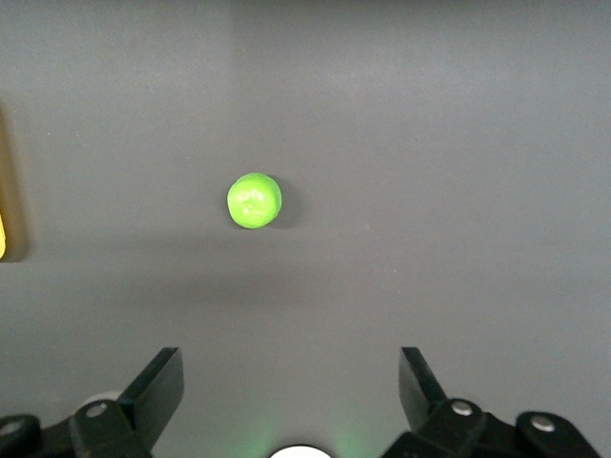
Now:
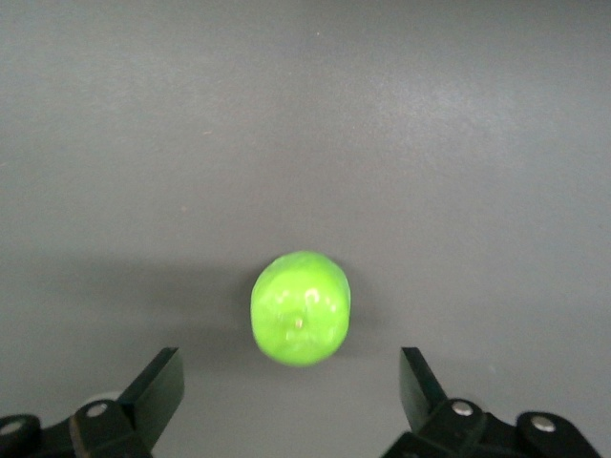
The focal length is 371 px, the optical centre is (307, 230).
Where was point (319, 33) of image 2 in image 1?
[246, 50]
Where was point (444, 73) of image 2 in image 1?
[318, 64]
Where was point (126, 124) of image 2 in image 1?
[150, 115]
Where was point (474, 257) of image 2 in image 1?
[348, 166]
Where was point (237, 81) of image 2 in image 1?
[205, 84]
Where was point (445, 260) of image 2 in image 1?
[332, 169]
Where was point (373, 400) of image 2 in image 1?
[304, 249]
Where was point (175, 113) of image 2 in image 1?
[175, 106]
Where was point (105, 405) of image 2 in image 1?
on the gripper
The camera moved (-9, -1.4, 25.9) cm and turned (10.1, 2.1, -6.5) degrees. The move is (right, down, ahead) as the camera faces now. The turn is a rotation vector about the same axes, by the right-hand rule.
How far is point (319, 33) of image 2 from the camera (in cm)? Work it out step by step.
Match in image 1: (246, 50)
Lens distortion: small
Corrected for the turn = (246, 50) rotated by (-10.1, -2.1, 6.5) degrees = (252, 118)
Shift in y = 118 − 33 = 85 px
Pixels from centre = 118 − 230 = -112 px
Depth = (focal length × move down − pixels from centre × move ahead) / shift = (371 × (-1.4) − (-112) × 25.9) / 85 = (-519.4 − (-2900.8)) / 85 = 2381.4 / 85 = 28.0 cm
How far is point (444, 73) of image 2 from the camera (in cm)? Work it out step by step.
Match in image 1: (318, 64)
Lens distortion: small
Corrected for the turn = (318, 64) rotated by (-10.1, -2.1, 6.5) degrees = (318, 139)
Shift in x = 318 − 444 = -126 px
Pixels from centre = 318 − 307 = 11 px
Depth = (focal length × move right − pixels from centre × move ahead) / shift = (371 × (-9) − 11 × 25.9) / (-126) = (-3339 − 284.9) / (-126) = -3623.9 / (-126) = 28.8 cm
